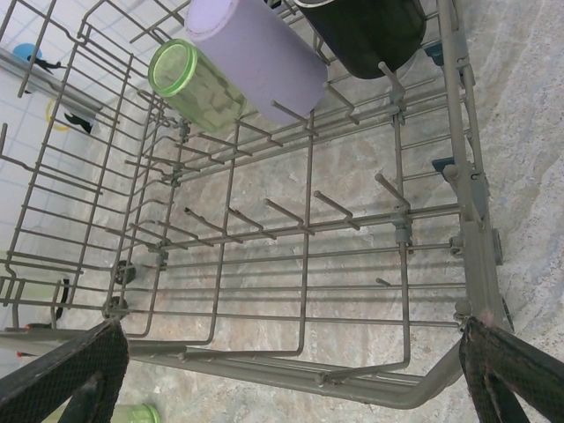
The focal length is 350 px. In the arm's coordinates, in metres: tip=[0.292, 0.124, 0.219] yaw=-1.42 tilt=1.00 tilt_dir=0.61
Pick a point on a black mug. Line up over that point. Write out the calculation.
Black mug: pixel (367, 33)
Going straight down, the gripper lands at: (453, 351)
Gap right in the picture ≈ -0.002 m
Gap up in the picture ≈ 0.230 m
Picture right, in the arm's axes = (cos(yaw), sin(yaw)) = (cos(-1.42), sin(-1.42)) = (0.150, -0.989)
Picture up, in the arm's axes = (-sin(yaw), cos(yaw)) = (0.989, 0.150)
Move = gap right * picture right + gap up * picture up = -0.002 * (0.150, -0.989) + 0.230 * (0.989, 0.150) = (0.227, 0.036) m
New position = tip + move = (0.292, 0.124) + (0.227, 0.036) = (0.519, 0.160) m
Distance to move = sqrt(0.227^2 + 0.036^2) = 0.230 m
Lined up before the move (within 0.02 m)? 0.230 >= 0.02, so no
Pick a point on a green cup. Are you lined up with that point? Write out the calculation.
Green cup: pixel (185, 78)
Going straight down, the gripper lands at: (453, 351)
Gap right in the picture ≈ -0.187 m
Gap up in the picture ≈ 0.262 m
Picture right, in the arm's axes = (cos(yaw), sin(yaw)) = (cos(-1.42), sin(-1.42)) = (0.150, -0.989)
Picture up, in the arm's axes = (-sin(yaw), cos(yaw)) = (0.989, 0.150)
Move = gap right * picture right + gap up * picture up = -0.187 * (0.150, -0.989) + 0.262 * (0.989, 0.150) = (0.231, 0.224) m
New position = tip + move = (0.292, 0.124) + (0.231, 0.224) = (0.523, 0.348) m
Distance to move = sqrt(0.231^2 + 0.224^2) = 0.322 m
Lined up (within 0.02 m)? 0.322 >= 0.02, so no
